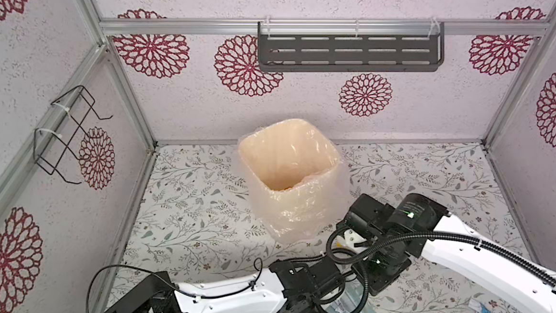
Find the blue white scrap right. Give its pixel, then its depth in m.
(477, 306), 0.869 m
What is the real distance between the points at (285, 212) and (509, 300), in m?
0.46
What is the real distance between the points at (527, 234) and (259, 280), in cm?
89.3
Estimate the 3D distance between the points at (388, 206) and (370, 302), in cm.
40.3
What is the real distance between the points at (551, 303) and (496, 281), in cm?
6.1
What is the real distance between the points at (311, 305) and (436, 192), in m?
0.60
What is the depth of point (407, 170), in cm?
116.5
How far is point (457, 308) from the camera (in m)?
0.88
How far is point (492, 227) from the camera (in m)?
1.03
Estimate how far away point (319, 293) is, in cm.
67.0
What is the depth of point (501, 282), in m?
0.46
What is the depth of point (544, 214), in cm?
100.9
